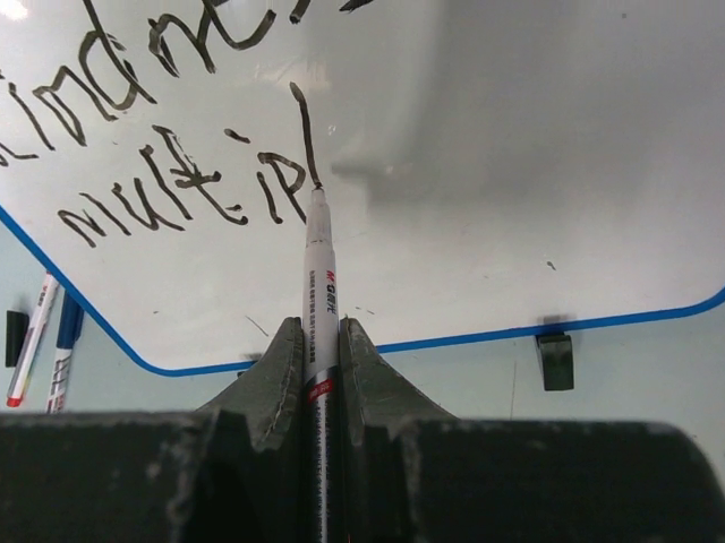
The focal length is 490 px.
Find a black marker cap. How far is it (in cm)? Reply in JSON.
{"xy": [17, 319], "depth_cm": 35.5}
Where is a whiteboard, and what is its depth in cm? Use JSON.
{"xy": [537, 141], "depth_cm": 16.2}
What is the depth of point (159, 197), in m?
0.197
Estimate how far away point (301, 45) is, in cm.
15.0
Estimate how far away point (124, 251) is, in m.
0.220
